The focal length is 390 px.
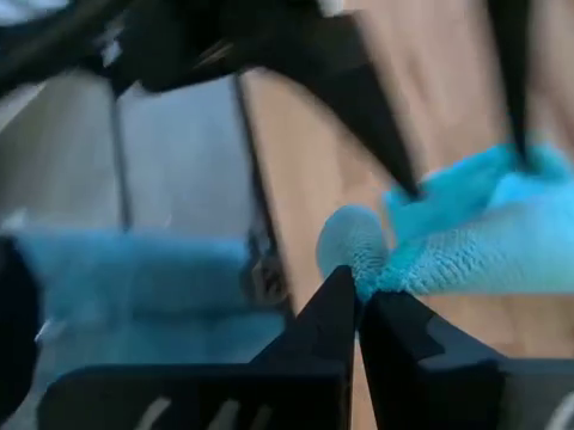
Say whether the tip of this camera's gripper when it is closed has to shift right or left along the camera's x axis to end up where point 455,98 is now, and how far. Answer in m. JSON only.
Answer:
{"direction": "right", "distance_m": 0.149}

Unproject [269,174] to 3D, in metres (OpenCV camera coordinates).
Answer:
(-0.021, -0.051, 0.502)

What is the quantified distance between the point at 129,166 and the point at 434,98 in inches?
82.75

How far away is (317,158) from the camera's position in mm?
462

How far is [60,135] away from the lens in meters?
2.77

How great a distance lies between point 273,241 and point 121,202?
196.4cm

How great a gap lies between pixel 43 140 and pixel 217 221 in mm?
1913

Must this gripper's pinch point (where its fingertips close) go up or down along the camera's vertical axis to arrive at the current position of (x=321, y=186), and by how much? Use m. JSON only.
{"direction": "up", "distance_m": 0.052}

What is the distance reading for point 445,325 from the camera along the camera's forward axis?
6.8 centimetres

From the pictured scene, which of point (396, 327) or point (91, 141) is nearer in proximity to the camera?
point (396, 327)

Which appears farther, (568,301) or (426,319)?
(568,301)

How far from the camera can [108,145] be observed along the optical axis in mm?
2381

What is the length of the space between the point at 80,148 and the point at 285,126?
2.47m

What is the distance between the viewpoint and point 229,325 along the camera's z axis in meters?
0.78

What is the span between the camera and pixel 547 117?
324mm

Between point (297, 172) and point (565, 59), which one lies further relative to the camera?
point (297, 172)

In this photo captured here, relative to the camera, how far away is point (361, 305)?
8.7 cm

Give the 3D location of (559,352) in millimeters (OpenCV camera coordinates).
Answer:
(225, 114, 299)

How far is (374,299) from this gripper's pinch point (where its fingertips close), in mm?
26

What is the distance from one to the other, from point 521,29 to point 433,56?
324 millimetres

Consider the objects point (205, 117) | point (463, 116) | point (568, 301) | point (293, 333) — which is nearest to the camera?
point (293, 333)

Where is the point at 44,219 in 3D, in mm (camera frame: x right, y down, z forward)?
(-1627, 28, 2745)

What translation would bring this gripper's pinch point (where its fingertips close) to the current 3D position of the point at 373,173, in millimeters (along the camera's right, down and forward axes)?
(75, -64, 308)

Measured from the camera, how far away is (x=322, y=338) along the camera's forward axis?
0.06 metres

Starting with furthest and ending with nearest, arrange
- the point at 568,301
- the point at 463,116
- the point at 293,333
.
the point at 463,116
the point at 568,301
the point at 293,333

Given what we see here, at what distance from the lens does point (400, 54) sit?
1.372ft

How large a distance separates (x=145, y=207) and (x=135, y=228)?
0.13 m
